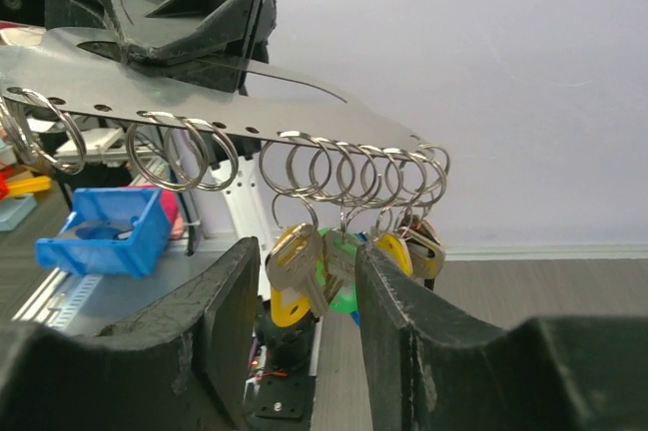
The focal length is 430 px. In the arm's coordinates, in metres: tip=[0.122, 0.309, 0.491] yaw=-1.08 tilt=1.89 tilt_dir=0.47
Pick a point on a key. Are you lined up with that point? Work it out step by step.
Key: at (292, 261)
Where the gripper would land if it went straight down: (305, 249)
Gap right in the image ~ -0.005 m
Gap up in the image ~ 0.001 m
Image right, in the arm's axes = (cos(yaw), sin(yaw)) = (cos(-1.08), sin(-1.08)) = (0.471, -0.882)
Image up, in the arm's axes = (-sin(yaw), cos(yaw)) = (0.882, 0.471)
Move = gap right * image right + gap up * image up = -0.005 * (0.471, -0.882) + 0.001 * (0.882, 0.471) = (-0.001, 0.005) m
Target = tip + move = (0.122, 0.309) + (-0.001, 0.005) = (0.121, 0.314) m
Length of the move = sqrt((-0.001)**2 + 0.005**2) = 0.005 m
Lined up (within 0.02 m)? 0.005 < 0.02, so yes
